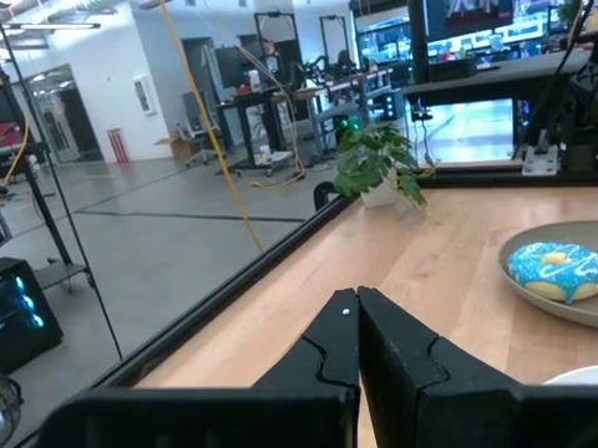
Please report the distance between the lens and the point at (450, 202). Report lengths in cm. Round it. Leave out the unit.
66
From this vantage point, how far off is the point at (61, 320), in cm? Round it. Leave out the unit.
228
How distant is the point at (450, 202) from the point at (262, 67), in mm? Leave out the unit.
3846
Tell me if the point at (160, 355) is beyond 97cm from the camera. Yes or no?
No
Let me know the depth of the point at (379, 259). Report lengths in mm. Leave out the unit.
516
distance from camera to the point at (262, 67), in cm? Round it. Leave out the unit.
412
